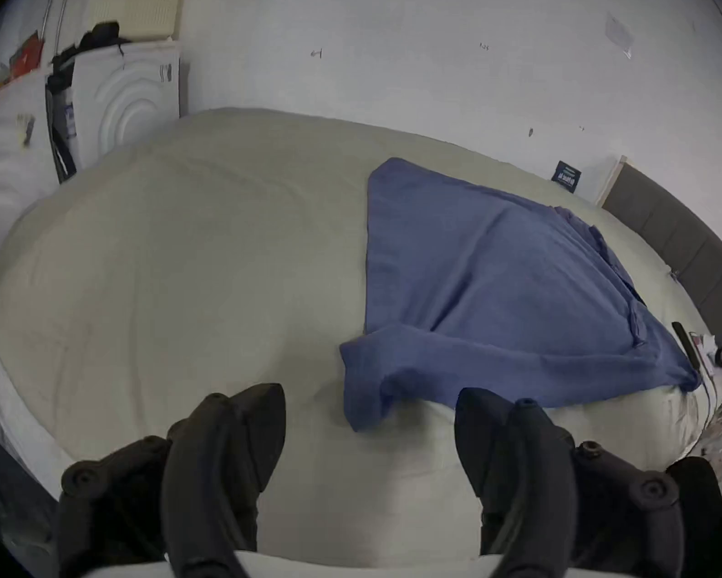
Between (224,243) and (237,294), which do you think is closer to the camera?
(237,294)

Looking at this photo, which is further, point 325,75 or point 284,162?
point 325,75

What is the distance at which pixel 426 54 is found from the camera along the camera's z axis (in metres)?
0.698

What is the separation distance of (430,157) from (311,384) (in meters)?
0.664

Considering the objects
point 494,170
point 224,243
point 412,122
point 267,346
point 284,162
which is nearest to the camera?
point 267,346

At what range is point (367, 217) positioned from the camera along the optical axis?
324mm

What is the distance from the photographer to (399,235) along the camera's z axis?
295 mm

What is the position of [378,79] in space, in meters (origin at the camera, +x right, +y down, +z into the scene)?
(0.061, -0.822, 0.793)

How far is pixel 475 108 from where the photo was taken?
0.826 m

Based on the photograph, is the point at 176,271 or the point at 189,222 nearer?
the point at 176,271

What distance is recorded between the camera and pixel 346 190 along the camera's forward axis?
373mm

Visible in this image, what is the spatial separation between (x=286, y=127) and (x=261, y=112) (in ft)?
1.083

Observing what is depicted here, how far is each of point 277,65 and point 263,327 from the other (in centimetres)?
112.7

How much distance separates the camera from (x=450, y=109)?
0.845 meters

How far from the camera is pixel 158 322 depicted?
17.4 centimetres

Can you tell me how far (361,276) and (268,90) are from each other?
1.081 m

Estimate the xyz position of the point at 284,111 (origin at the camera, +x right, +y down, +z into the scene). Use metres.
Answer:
(-0.327, -0.734, 0.883)

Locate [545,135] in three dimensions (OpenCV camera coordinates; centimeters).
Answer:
(84.2, -70.0, 84.1)

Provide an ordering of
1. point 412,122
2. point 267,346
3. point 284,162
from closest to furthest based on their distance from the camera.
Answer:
point 267,346
point 284,162
point 412,122

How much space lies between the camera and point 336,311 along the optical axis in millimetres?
218

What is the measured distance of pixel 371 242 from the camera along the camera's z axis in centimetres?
28.5

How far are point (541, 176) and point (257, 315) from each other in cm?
136.6

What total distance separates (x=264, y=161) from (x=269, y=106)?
0.750 m
